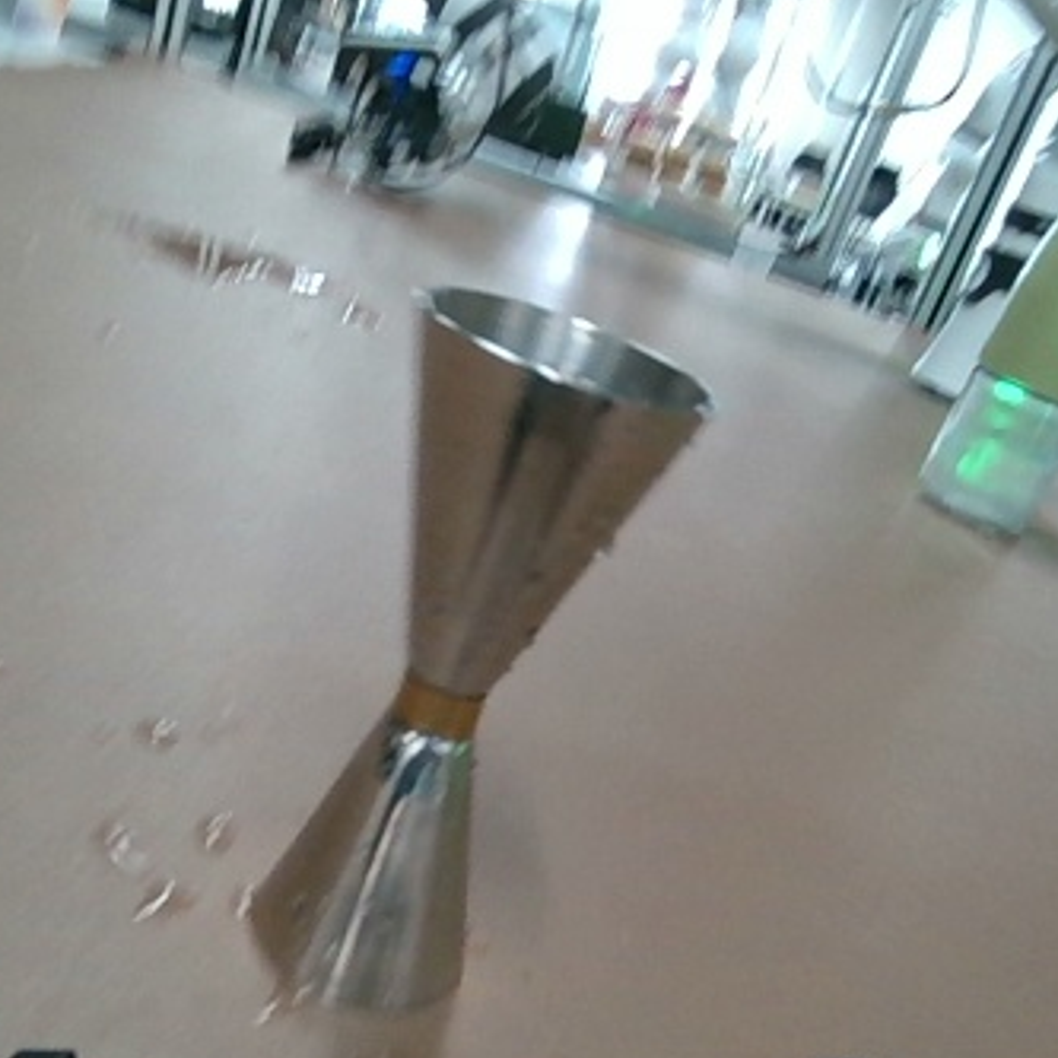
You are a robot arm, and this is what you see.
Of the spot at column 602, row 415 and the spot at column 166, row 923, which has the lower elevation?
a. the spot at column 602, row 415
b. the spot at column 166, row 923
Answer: b
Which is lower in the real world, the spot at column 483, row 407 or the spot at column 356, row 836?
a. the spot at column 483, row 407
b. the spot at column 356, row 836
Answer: b
